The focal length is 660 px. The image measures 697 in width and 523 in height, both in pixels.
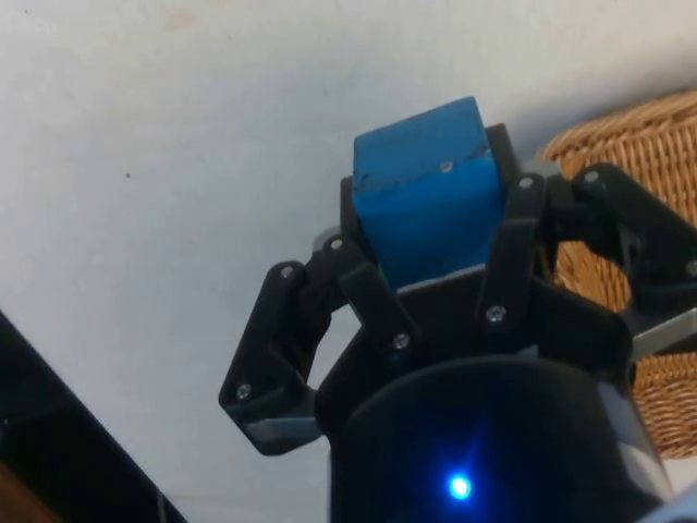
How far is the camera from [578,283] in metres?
0.42

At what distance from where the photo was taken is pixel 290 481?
66.8 cm

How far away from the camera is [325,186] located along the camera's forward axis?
444 millimetres

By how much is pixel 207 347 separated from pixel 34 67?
24.8cm

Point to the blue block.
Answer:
(430, 196)

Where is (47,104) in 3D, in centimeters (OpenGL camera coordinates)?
(-19.1, 10.6, -42.0)

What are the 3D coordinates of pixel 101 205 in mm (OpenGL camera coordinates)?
(-174, 48, -467)

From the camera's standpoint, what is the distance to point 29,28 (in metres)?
0.39

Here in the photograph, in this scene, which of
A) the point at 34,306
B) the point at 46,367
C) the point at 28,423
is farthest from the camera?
the point at 28,423

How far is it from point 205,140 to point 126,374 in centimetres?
25.3

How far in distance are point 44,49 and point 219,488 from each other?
45.8 cm

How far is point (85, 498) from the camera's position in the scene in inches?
67.28

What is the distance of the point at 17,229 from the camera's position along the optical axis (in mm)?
486

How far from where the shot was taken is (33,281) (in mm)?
518

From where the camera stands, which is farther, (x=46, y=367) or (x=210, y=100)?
(x=46, y=367)

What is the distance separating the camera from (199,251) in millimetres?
488

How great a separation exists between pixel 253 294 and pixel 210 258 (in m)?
0.04

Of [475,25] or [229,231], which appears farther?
[229,231]
